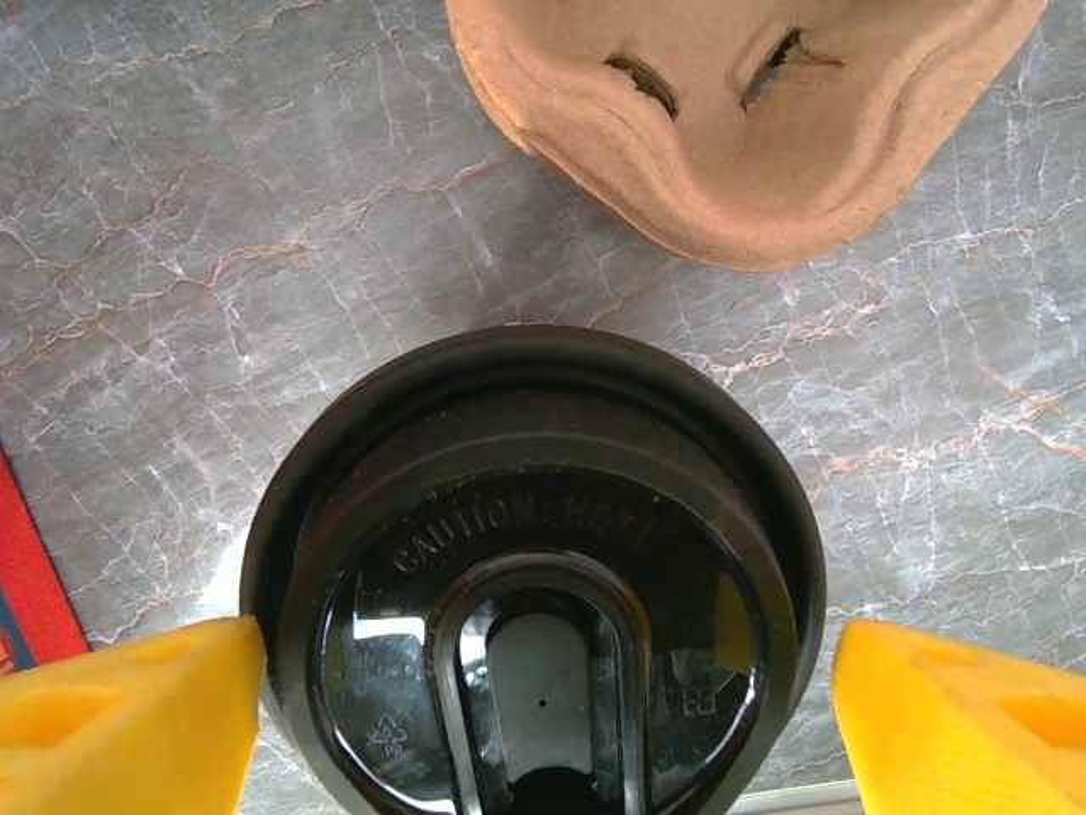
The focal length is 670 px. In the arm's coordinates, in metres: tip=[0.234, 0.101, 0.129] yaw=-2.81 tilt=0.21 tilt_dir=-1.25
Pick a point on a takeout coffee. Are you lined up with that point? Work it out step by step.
Takeout coffee: pixel (535, 595)
Spot straight below the gripper: (552, 651)
Gap right in the picture ~ -0.002 m
Gap up in the picture ~ 0.012 m
Picture right, in the arm's axes = (cos(yaw), sin(yaw)) = (cos(-2.81), sin(-2.81)) = (-0.946, -0.326)
Picture up, in the arm's axes = (-sin(yaw), cos(yaw)) = (0.326, -0.946)
Move = gap right * picture right + gap up * picture up = -0.002 * (-0.946, -0.326) + 0.012 * (0.326, -0.946) = (0.006, -0.011) m
Goal = tip + move = (0.234, 0.101) + (0.006, -0.011) = (0.240, 0.090) m
Distance to move = sqrt(0.006**2 + (-0.011)**2) = 0.013 m
Lined up (within 0.02 m)? 0.013 < 0.02, so yes
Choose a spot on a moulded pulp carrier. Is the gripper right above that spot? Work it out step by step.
Moulded pulp carrier: pixel (747, 119)
Spot straight below the gripper: (552, 651)
Gap right in the picture ~ 0.048 m
Gap up in the picture ~ 0.085 m
Picture right, in the arm's axes = (cos(yaw), sin(yaw)) = (cos(-2.81), sin(-2.81)) = (-0.946, -0.326)
Picture up, in the arm's axes = (-sin(yaw), cos(yaw)) = (0.326, -0.946)
Move = gap right * picture right + gap up * picture up = 0.048 * (-0.946, -0.326) + 0.085 * (0.326, -0.946) = (-0.018, -0.096) m
Goal = tip + move = (0.234, 0.101) + (-0.018, -0.096) = (0.216, 0.005) m
Distance to move = sqrt((-0.018)**2 + (-0.096)**2) = 0.098 m
Lined up (within 0.02 m)? 0.098 >= 0.02, so no
